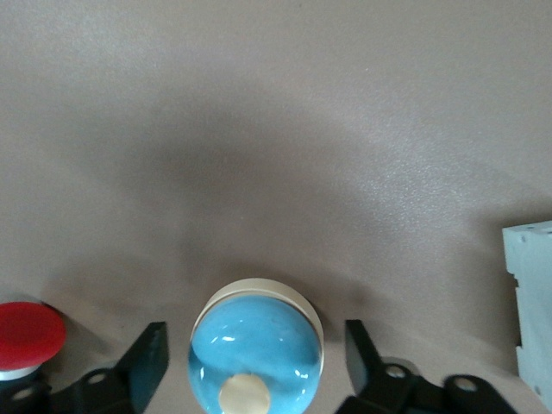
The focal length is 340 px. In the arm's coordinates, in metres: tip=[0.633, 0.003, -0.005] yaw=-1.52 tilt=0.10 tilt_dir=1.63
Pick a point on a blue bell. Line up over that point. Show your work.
Blue bell: at (256, 354)
Going straight down, the gripper lands at: (256, 329)
Offset right in the image ≈ 0.005 m
Offset up in the image ≈ 0.007 m, after correcting for the viewing angle (in raw pixels, the point is below the landing spot)
Image right, in the arm's axes = (cos(yaw), sin(yaw)) = (cos(-1.52), sin(-1.52)) = (0.051, -0.999)
Image up, in the arm's axes = (-sin(yaw), cos(yaw)) = (0.999, 0.051)
Move = offset right × image right + offset up × image up = 0.005 × (0.051, -0.999) + 0.007 × (0.999, 0.051) = (0.007, -0.005) m
New position = tip + move = (0.633, 0.003) + (0.007, -0.005) = (0.640, -0.002) m
Length of the move = √(0.007² + (-0.005)²) = 0.009 m
Lined up before moving (within 0.02 m)? 0.009 < 0.02, so yes
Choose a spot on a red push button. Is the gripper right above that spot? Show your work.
Red push button: at (26, 337)
Going straight down, the gripper lands at: (256, 329)
Offset right in the image ≈ -0.103 m
Offset up in the image ≈ 0.003 m
Image right, in the arm's axes = (cos(yaw), sin(yaw)) = (cos(-1.52), sin(-1.52)) = (0.051, -0.999)
Image up, in the arm's axes = (-sin(yaw), cos(yaw)) = (0.999, 0.051)
Move = offset right × image right + offset up × image up = -0.103 × (0.051, -0.999) + 0.003 × (0.999, 0.051) = (-0.002, 0.103) m
New position = tip + move = (0.633, 0.003) + (-0.002, 0.103) = (0.631, 0.106) m
Length of the move = √((-0.002)² + 0.103²) = 0.103 m
Lined up (within 0.02 m)? 0.103 ≥ 0.02, so no
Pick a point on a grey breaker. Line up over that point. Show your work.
Grey breaker: at (530, 302)
Going straight down, the gripper lands at: (256, 329)
Offset right in the image ≈ 0.115 m
Offset up in the image ≈ 0.024 m
Image right, in the arm's axes = (cos(yaw), sin(yaw)) = (cos(-1.52), sin(-1.52)) = (0.051, -0.999)
Image up, in the arm's axes = (-sin(yaw), cos(yaw)) = (0.999, 0.051)
Move = offset right × image right + offset up × image up = 0.115 × (0.051, -0.999) + 0.024 × (0.999, 0.051) = (0.030, -0.114) m
New position = tip + move = (0.633, 0.003) + (0.030, -0.114) = (0.663, -0.111) m
Length of the move = √(0.030² + (-0.114)²) = 0.118 m
Lined up before moving (within 0.02 m)? 0.118 ≥ 0.02, so no
